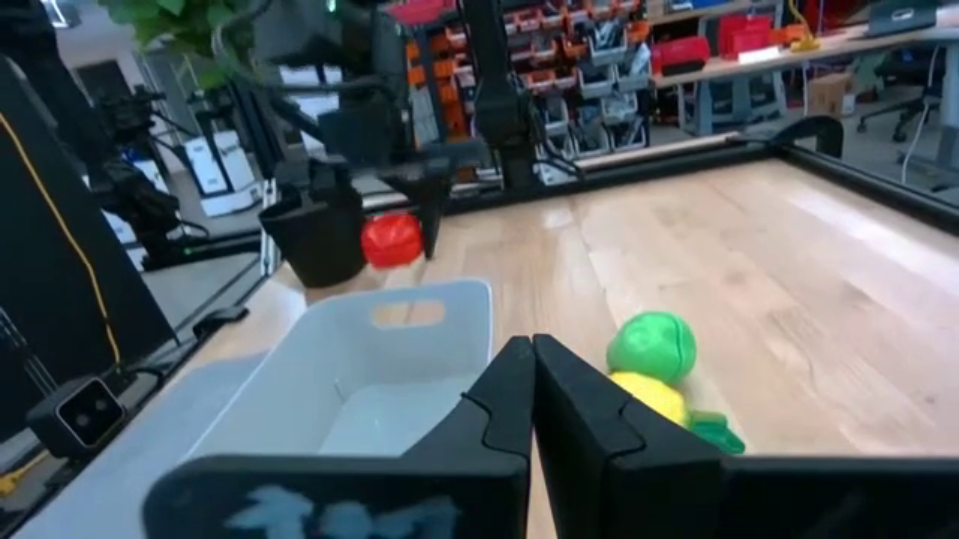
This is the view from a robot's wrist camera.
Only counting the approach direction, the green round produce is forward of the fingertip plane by 18.0 centimetres.
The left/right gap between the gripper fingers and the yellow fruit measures 9.2 centimetres to the right.
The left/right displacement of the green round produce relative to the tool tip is 9.8 centimetres to the right.
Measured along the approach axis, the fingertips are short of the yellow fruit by 13.8 centimetres.
